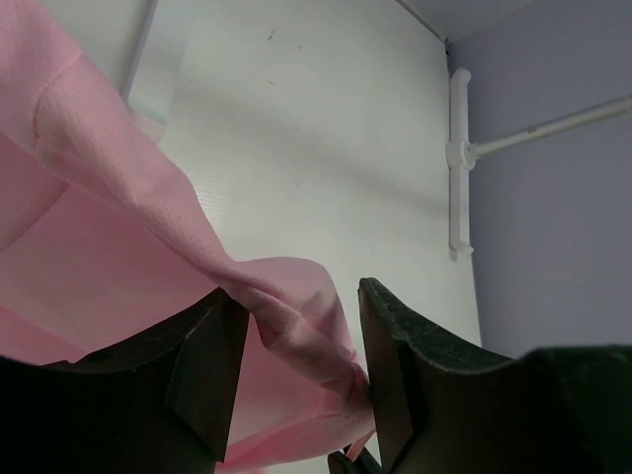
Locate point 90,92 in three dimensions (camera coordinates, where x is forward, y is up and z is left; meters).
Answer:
(0.127, 0.050, 0.076)

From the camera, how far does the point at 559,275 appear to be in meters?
0.660

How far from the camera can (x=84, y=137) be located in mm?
118

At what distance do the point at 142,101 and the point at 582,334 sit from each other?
0.715m

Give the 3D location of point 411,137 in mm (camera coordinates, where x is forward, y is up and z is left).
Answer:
(600, 163, -144)

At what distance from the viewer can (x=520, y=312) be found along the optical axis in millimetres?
699

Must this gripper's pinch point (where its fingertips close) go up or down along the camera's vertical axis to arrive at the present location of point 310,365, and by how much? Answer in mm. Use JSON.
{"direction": "down", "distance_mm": 22}

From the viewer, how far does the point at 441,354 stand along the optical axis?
7.4 cm

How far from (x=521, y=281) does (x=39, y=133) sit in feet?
2.450

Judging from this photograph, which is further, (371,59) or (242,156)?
(371,59)

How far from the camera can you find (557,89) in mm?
674

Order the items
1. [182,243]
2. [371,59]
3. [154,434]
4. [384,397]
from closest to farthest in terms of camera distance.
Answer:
1. [154,434]
2. [384,397]
3. [182,243]
4. [371,59]

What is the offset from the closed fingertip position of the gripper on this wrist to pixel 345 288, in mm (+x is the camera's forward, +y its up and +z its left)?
(283, -35, -35)

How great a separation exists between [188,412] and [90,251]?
153mm

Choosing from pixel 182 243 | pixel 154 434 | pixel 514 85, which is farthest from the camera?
pixel 514 85

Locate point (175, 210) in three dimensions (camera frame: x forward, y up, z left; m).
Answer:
(0.121, 0.010, 0.045)

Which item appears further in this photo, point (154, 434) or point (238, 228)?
point (238, 228)

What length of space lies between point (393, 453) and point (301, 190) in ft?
1.109

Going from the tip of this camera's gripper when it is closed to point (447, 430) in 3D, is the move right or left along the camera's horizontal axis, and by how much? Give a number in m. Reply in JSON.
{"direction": "right", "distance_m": 0.025}

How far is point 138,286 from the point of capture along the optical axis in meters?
0.204

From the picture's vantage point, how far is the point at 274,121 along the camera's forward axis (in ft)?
1.280

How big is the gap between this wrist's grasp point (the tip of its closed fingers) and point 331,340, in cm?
3.0

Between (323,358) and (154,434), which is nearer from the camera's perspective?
(154,434)

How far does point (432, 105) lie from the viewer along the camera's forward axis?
67.2 cm

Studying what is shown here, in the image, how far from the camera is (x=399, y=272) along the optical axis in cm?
52.2

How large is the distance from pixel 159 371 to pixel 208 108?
310 millimetres

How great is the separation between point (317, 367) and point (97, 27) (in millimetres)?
294
